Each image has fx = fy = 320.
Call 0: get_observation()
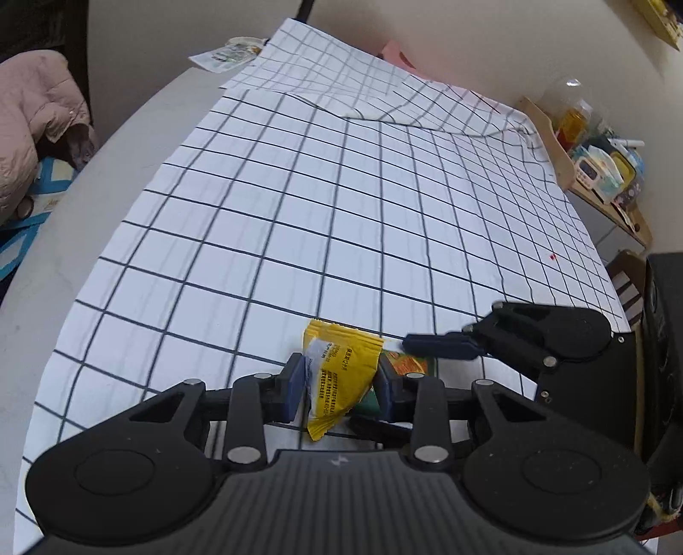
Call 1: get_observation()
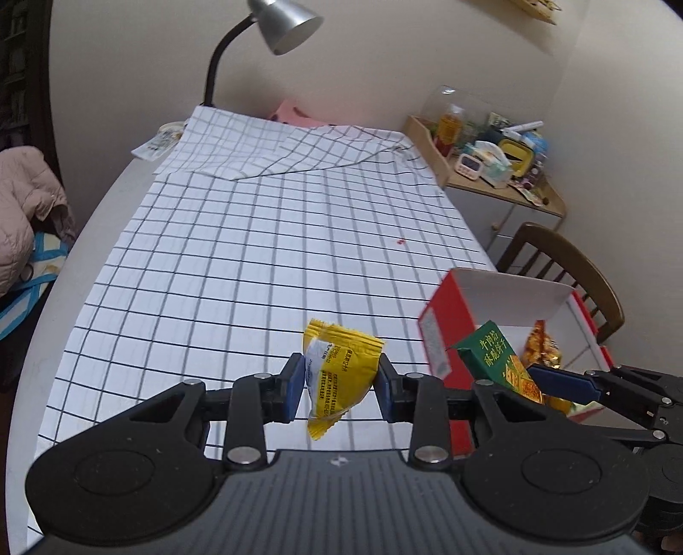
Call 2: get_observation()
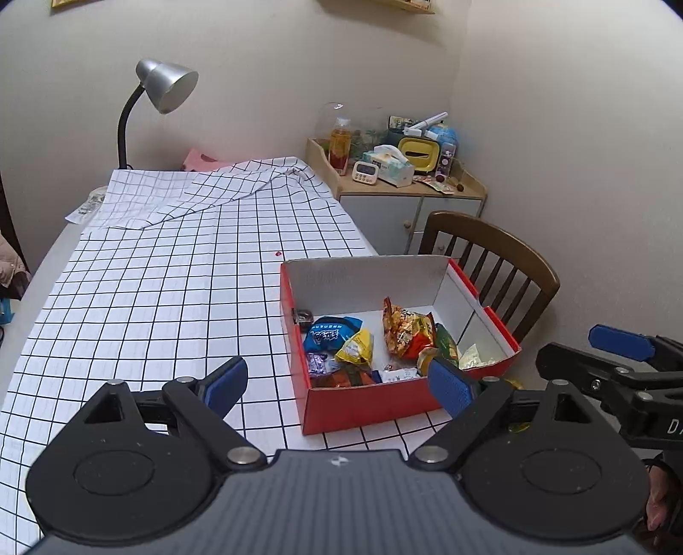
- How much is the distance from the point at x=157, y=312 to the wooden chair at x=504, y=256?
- around 88.3 cm
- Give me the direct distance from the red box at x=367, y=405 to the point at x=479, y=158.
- around 110.0 cm
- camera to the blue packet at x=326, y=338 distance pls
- around 42.6 cm
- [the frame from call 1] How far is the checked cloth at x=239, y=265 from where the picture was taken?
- around 44.8 cm
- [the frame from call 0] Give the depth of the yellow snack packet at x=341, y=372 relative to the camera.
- around 14.2 cm
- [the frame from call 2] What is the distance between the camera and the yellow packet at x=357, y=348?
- around 37.6 cm
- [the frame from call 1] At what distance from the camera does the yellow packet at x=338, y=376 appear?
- around 13.5 cm
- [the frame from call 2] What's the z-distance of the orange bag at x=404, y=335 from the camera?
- around 42.5 cm
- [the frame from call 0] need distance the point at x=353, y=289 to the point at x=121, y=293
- around 16.7 cm
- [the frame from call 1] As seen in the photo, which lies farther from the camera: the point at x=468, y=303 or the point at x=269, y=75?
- the point at x=269, y=75
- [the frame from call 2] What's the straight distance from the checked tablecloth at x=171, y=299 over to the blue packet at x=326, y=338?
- around 28.1 cm
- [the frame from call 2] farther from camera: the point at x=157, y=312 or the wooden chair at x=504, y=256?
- the wooden chair at x=504, y=256
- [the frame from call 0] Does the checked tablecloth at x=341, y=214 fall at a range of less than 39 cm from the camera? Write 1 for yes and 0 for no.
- 1
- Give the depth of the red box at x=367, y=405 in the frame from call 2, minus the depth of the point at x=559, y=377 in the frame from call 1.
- 16.6 cm
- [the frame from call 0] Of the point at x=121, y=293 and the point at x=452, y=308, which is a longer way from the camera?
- the point at x=452, y=308
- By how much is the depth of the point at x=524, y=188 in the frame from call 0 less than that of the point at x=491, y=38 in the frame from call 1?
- 27.1 cm
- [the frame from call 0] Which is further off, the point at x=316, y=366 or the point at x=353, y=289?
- the point at x=353, y=289
